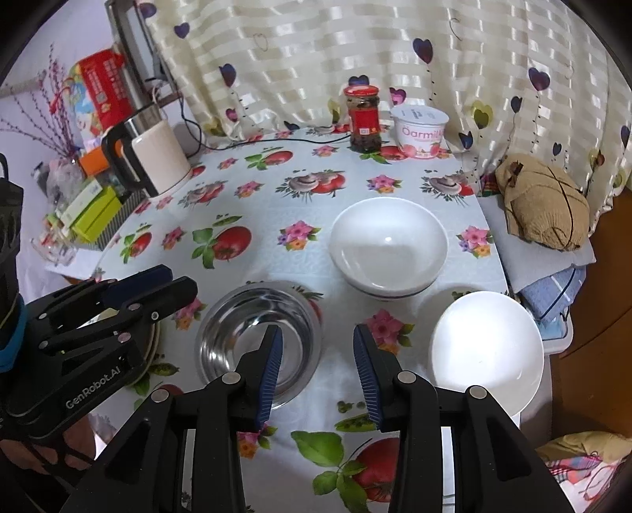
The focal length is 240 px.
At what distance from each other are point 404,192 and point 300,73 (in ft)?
1.240

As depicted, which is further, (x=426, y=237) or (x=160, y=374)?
(x=160, y=374)

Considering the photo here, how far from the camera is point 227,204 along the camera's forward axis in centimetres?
41.1

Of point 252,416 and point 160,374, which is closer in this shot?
point 252,416

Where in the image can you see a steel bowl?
[257,339]

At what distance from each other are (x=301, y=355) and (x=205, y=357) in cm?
9.6

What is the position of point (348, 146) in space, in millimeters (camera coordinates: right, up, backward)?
(71, 258, -467)

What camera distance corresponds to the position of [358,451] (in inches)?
6.54

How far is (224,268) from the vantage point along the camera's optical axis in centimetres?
31.9

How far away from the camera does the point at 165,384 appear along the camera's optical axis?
0.754 feet

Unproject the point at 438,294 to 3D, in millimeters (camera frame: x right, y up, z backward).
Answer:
(135, -28, -240)

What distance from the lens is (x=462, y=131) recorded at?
389mm

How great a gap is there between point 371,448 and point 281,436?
0.083 m

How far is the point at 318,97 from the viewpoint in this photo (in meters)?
0.474

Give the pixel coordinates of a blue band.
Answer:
(12, 340)

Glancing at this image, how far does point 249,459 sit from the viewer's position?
0.567 feet

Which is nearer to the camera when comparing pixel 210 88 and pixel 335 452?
pixel 335 452

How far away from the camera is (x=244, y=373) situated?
0.259 ft

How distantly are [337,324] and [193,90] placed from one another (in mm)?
611
